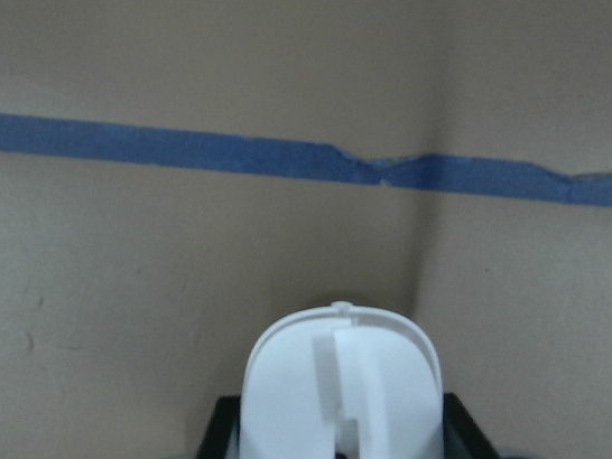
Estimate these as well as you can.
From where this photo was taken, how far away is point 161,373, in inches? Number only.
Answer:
6.1
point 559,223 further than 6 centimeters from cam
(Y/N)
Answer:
Y
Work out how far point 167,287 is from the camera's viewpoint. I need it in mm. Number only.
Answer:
149
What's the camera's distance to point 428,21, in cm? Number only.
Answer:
13.3
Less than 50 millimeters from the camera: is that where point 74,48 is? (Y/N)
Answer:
N
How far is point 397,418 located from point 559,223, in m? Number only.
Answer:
0.070
